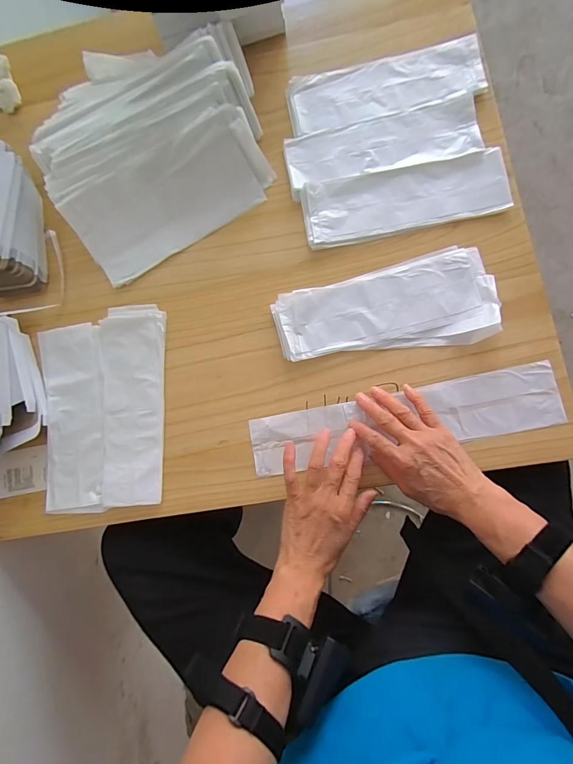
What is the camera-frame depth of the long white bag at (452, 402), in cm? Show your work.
Opposite edges: (252, 452), (559, 392)
Actual span across the view ≈ 38.0 cm
Span in the image = √((559 − 252)² + (452 − 392)²) = 313 px
Focal length ≈ 360 px
Depth = focal length × actual span / span in the image = 360 × 38.0 / 313 = 43.7 cm
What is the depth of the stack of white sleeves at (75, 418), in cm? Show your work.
Opposite edges: (69, 326), (77, 513)
Actual span across the view ≈ 25.8 cm
Span in the image = √((77 − 69)² + (513 − 326)²) = 187 px
Depth = focal length × actual span / span in the image = 360 × 25.8 / 187 = 49.7 cm
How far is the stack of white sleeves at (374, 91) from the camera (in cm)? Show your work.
Opposite edges: (288, 110), (483, 62)
Actual span across the view ≈ 27.2 cm
Span in the image = √((483 − 288)² + (110 − 62)²) = 201 px
Depth = focal length × actual span / span in the image = 360 × 27.2 / 201 = 48.7 cm
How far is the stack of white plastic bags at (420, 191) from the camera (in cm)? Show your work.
Opposite edges: (304, 219), (508, 178)
Actual span across the view ≈ 27.1 cm
Span in the image = √((508 − 304)² + (219 − 178)²) = 208 px
Depth = focal length × actual span / span in the image = 360 × 27.1 / 208 = 46.9 cm
